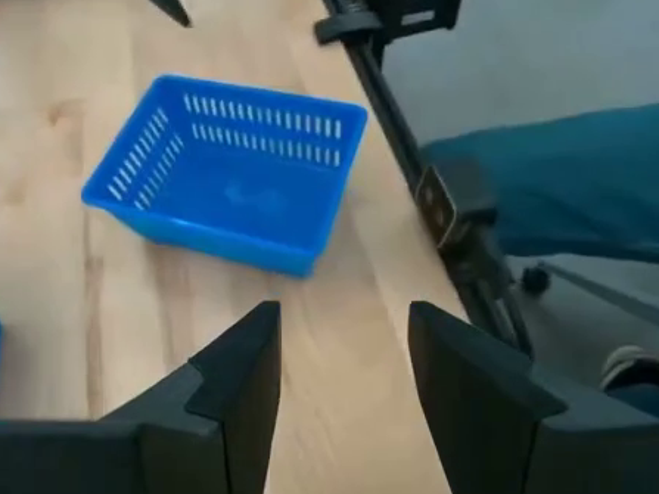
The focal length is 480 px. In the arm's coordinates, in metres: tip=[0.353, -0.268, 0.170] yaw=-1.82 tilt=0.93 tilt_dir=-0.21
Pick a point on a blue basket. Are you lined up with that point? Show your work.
Blue basket: pixel (223, 171)
Spot straight below the gripper: (332, 455)
Offset right in the picture: about -0.073 m
Offset up in the picture: about 0.194 m
Picture right, in the arm's axes = (cos(yaw), sin(yaw)) = (cos(-1.82), sin(-1.82)) = (-0.247, -0.969)
Picture up, in the arm's axes = (-sin(yaw), cos(yaw)) = (0.969, -0.247)
Move = offset right * picture right + offset up * picture up = -0.073 * (-0.247, -0.969) + 0.194 * (0.969, -0.247) = (0.206, 0.023) m
Goal = tip + move = (0.353, -0.268) + (0.206, 0.023) = (0.559, -0.245) m
Distance to move = sqrt(0.206^2 + 0.023^2) = 0.207 m
Lined up (within 0.02 m)? 0.207 >= 0.02, so no
